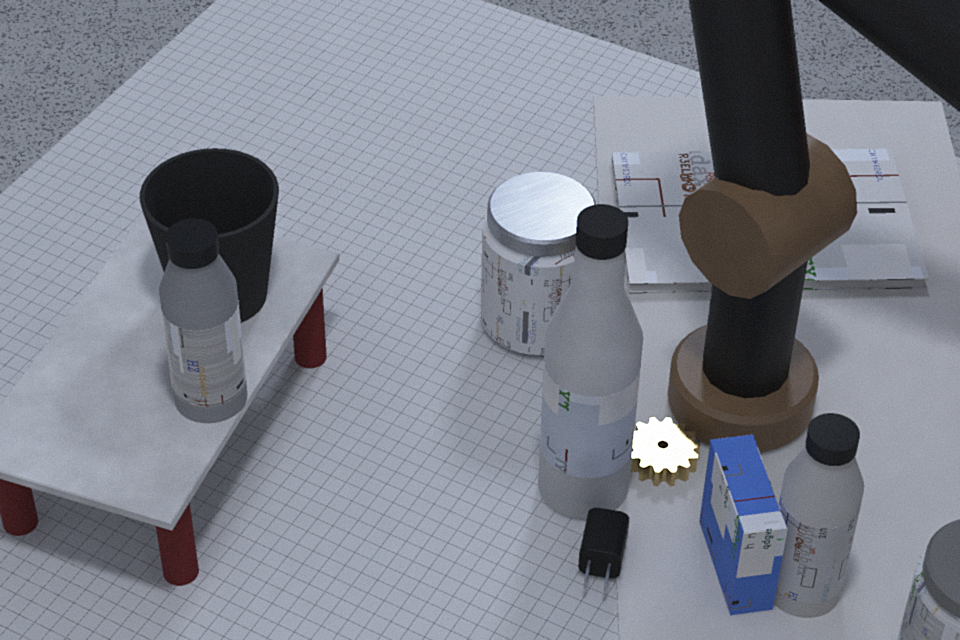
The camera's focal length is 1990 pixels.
Q: What distance separates the gear at column 664, row 452 from the camera?
A: 1.32 m
Q: If I'm looking through this camera, how far away is the spot at pixel column 959, row 561?
A: 1.12 m
Q: Distance of the spot at pixel column 208, row 429 from the lens?
A: 1.24 m
